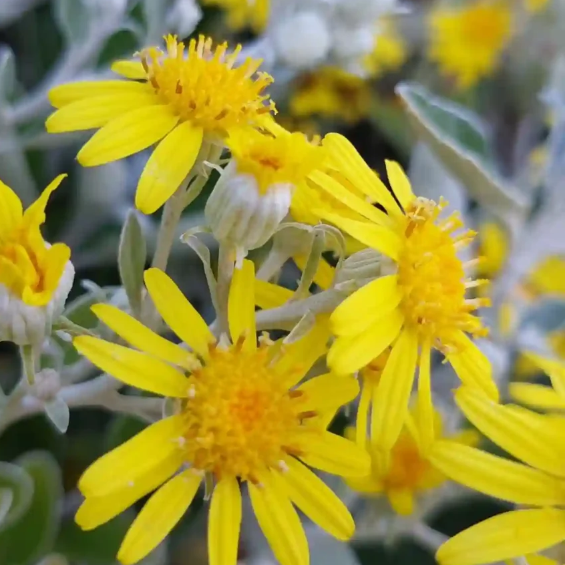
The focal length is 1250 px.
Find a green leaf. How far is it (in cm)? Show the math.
Position in the image: (460, 148)
Opposite edges: (404, 83), (516, 214)
Size in pixels = √((516 - 404)² + (214 - 83)²) = 172 px
Actual size ≈ 2.0 cm
Depth = focal length × actual size / size in pixels = 1250 × 2.0 / 172 = 14.5 cm
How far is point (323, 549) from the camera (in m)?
0.145
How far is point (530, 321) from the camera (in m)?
0.166
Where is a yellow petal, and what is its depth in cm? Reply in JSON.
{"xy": [224, 537], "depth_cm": 10.3}
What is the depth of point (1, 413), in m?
0.109
